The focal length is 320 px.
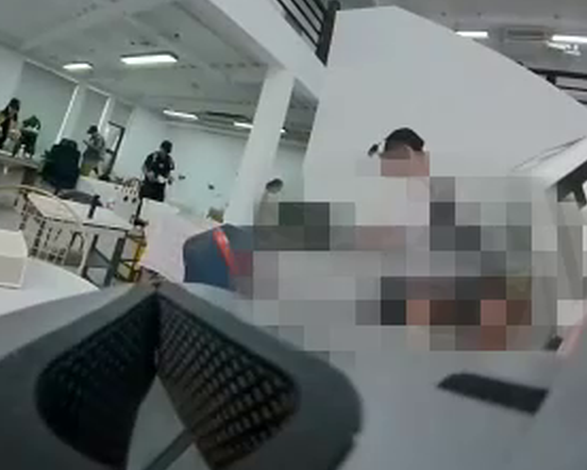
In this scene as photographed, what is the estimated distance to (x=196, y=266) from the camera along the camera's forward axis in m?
1.50

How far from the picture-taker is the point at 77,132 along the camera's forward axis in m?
4.18

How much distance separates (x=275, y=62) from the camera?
3079mm

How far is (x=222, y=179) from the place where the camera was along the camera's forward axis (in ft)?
17.71

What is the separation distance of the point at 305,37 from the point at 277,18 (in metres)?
1.02

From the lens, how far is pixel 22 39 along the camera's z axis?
3.24 metres

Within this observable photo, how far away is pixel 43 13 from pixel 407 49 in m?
4.94

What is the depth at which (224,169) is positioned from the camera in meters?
5.40

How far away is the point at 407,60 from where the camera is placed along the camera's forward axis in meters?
3.76

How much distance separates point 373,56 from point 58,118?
4877 millimetres

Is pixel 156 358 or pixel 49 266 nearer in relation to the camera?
pixel 156 358

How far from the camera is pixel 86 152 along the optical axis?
434.9 centimetres

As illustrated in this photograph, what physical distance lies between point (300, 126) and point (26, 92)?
4.74 m

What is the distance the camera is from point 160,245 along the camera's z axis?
6.938ft

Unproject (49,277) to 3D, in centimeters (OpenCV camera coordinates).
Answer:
(-53.2, 13.5, 61.5)

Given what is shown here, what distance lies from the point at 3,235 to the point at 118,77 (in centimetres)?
487.0

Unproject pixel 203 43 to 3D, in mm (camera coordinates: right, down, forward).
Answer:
(-979, -2336, 3401)

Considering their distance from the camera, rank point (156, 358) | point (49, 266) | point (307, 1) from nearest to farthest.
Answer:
point (156, 358), point (49, 266), point (307, 1)

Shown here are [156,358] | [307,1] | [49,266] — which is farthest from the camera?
[307,1]

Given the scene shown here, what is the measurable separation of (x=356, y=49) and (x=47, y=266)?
14.156 ft

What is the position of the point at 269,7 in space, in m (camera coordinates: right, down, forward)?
(-0.079, -2.122, 2.629)
